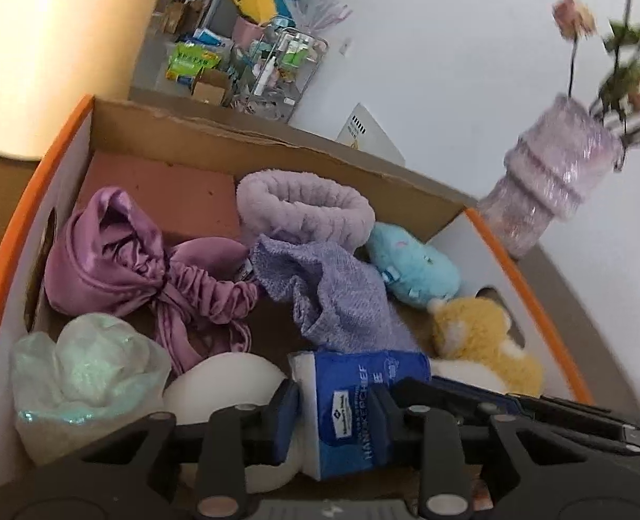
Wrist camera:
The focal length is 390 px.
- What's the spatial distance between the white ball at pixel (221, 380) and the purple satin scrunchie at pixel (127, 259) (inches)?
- roughly 3 in
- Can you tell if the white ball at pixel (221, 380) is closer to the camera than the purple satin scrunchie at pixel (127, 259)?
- yes
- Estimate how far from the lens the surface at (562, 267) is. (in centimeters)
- It's about 63 cm away.
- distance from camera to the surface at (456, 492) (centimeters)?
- The camera is 6 cm from the surface at (456, 492).
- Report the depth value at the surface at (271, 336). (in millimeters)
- 216 mm.
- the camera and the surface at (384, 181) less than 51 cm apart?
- yes
